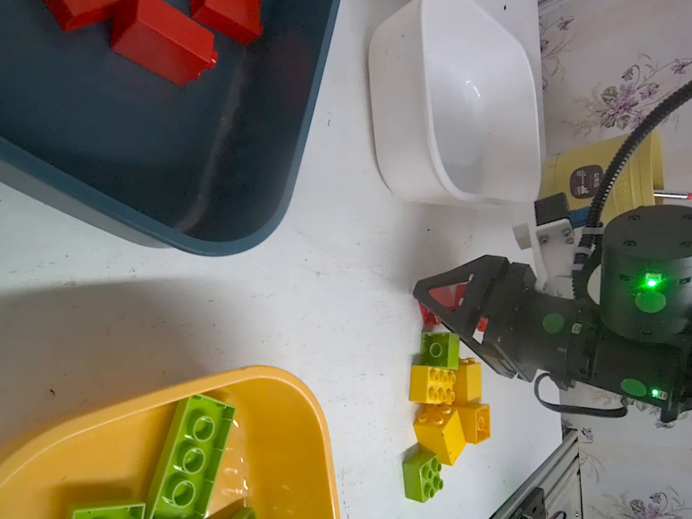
**Question:** Suppose a bug flipped the camera feed horizontally. Would the yellow brick at 441,433 then show up to the right or left of the red lego at 226,0?
**Answer:** left

**Question:** Name the side of the red lego at 226,0 where the yellow brick at 441,433 is, left or right.
**Answer:** right

